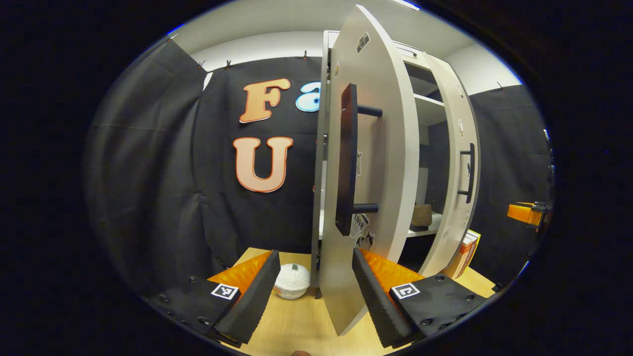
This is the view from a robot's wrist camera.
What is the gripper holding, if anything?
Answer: Nothing, its jaws are open.
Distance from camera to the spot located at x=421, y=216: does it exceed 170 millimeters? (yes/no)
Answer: Yes
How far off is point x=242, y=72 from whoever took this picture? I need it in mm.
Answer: 673
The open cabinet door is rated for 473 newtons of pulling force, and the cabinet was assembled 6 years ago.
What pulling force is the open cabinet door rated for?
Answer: The open cabinet door is rated for 473 newtons of pulling force.
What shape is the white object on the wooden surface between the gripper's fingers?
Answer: It is round.
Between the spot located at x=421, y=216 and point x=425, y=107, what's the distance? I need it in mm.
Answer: 423
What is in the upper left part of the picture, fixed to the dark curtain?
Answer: It is a set of large decorative letters, including an F and a U.
